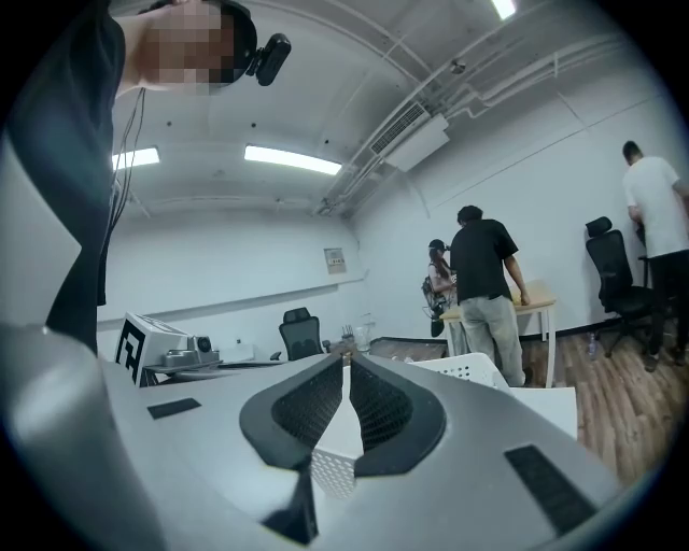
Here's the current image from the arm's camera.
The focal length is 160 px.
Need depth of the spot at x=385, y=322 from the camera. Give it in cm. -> Around 330 cm.
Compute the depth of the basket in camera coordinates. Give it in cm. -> Around 27 cm.
